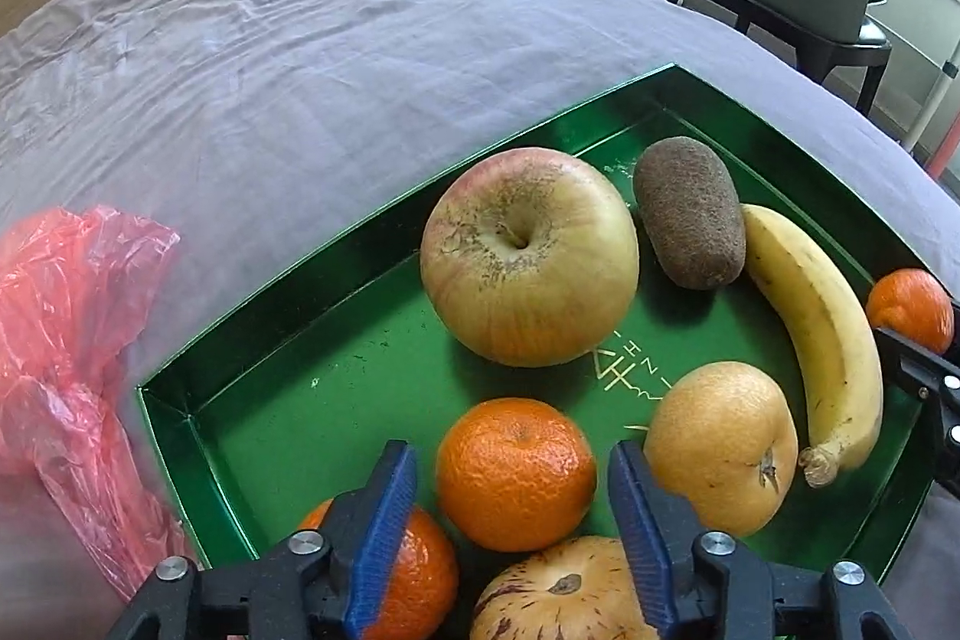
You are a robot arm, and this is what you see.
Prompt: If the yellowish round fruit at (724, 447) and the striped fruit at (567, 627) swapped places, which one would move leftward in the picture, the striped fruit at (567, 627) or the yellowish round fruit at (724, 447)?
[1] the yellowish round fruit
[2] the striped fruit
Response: [1] the yellowish round fruit

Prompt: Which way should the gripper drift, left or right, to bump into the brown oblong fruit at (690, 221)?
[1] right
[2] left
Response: [1] right

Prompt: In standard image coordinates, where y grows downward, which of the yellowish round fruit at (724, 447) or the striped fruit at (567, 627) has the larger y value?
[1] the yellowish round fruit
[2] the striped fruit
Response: [2] the striped fruit

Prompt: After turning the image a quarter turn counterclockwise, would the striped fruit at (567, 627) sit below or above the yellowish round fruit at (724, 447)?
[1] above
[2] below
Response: [2] below

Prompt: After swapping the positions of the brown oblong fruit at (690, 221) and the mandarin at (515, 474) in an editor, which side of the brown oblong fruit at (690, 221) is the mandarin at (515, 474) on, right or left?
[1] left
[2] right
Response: [2] right

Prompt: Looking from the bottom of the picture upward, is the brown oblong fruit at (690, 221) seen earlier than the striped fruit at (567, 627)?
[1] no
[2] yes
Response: [1] no

